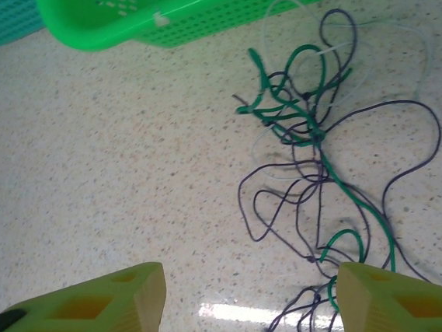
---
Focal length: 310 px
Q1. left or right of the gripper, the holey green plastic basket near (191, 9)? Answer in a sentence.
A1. Measured against the claw, the holey green plastic basket near (191, 9) lies left.

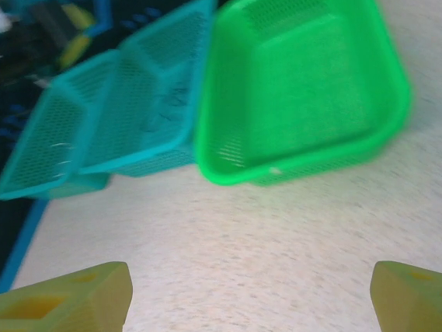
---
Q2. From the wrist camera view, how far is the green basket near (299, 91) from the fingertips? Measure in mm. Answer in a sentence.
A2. Measured from the fingertips, the green basket near (299, 91) is 440 millimeters away.

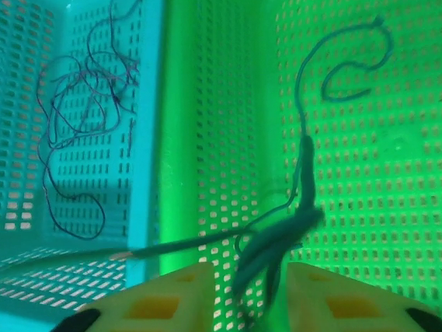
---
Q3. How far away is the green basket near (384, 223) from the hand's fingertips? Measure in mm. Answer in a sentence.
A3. Right now, the green basket near (384, 223) is 150 millimeters from the gripper tips.

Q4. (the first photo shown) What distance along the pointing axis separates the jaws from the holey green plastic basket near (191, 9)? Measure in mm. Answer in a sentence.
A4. Along where the gripper points, the separation between its tips and the holey green plastic basket near (191, 9) is 134 millimeters.

